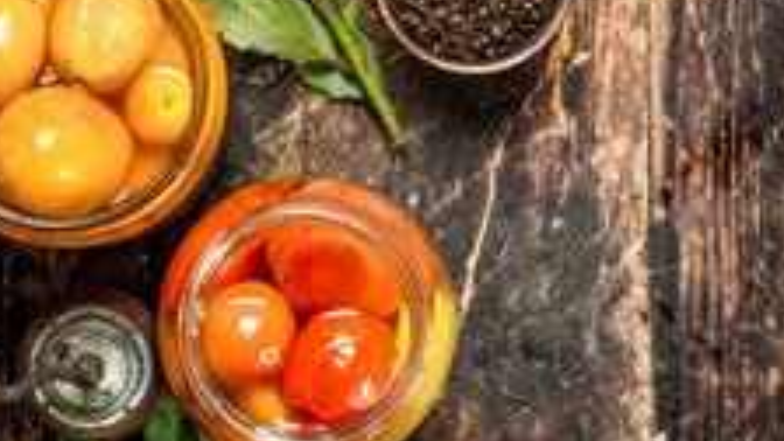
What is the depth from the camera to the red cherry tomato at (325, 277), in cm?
83.4
